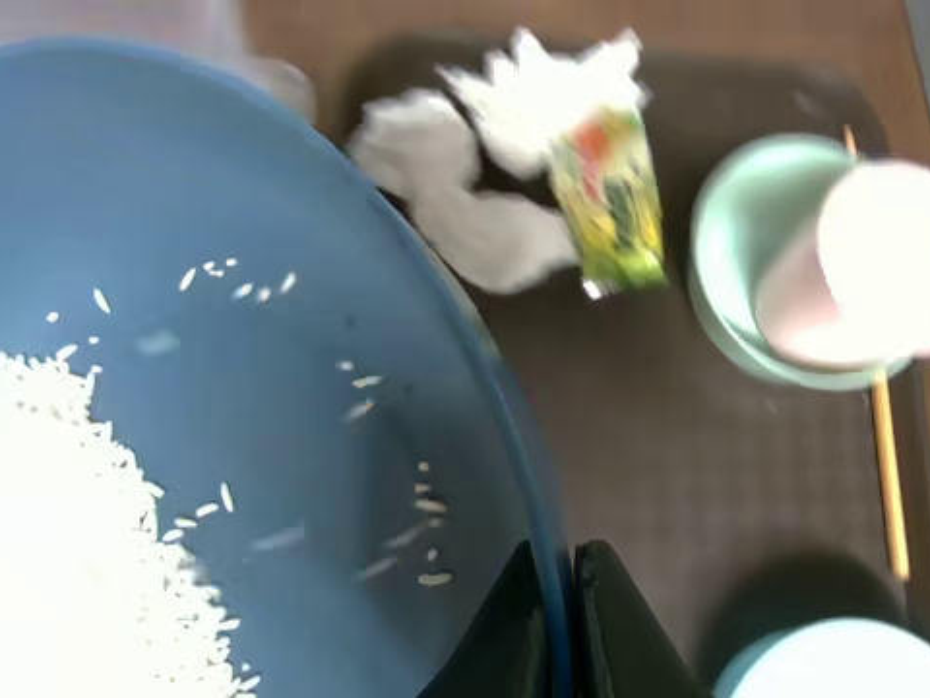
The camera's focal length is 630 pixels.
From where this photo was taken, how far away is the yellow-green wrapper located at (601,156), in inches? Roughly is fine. 13 inches.
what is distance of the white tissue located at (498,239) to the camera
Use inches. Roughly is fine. 12 inches.
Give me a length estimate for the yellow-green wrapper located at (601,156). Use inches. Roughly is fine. 4 inches.
